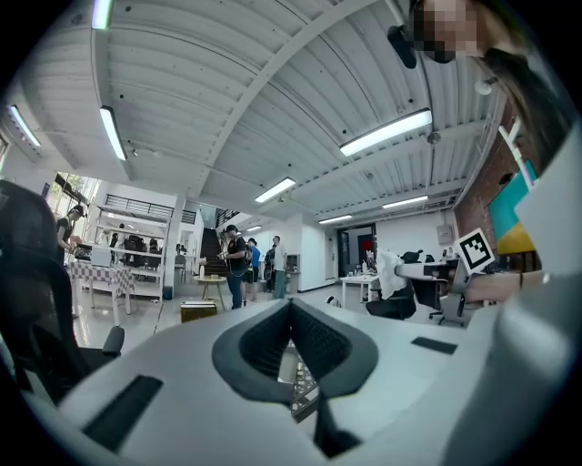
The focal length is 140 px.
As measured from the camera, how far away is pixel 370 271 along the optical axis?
322.0 cm

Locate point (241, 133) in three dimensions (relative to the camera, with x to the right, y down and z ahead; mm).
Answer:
(-724, -1491, 1739)

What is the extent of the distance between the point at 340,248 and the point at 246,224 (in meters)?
3.91

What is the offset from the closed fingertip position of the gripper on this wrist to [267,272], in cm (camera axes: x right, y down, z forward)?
(-70.9, 123.5, 415.6)

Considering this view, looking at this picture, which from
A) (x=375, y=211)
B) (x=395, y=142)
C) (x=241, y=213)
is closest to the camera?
(x=395, y=142)

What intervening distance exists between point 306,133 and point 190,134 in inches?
71.04

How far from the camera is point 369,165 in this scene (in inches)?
82.98

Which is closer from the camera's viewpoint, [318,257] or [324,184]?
[324,184]

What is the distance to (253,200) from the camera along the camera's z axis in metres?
4.07

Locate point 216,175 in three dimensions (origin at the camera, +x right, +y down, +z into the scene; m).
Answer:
(-1.637, -1.290, 2.751)

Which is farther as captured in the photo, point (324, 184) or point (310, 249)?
point (310, 249)

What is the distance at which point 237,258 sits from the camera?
2302mm

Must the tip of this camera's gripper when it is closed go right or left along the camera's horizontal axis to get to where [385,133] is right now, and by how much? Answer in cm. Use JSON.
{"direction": "right", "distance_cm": 111.4}

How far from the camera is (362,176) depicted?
2.71 metres

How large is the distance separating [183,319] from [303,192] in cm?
315.1

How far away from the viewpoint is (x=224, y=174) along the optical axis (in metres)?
2.42

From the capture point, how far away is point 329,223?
17.773ft

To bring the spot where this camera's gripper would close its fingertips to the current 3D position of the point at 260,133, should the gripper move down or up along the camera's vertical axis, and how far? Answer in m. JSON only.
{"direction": "up", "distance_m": 1.538}

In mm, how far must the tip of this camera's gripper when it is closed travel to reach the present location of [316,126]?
2217

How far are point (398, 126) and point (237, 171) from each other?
2819 mm

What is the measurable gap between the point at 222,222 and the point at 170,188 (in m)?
2.77

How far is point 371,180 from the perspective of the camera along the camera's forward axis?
9.407 feet

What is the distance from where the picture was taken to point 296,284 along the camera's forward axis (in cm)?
436.9

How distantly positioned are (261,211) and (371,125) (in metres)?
3.71

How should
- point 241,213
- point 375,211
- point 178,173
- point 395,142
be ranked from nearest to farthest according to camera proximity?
point 395,142 → point 178,173 → point 375,211 → point 241,213

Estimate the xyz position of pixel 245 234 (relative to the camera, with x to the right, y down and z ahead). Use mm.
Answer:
(-1938, 86, 5924)

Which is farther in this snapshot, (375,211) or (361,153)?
(375,211)
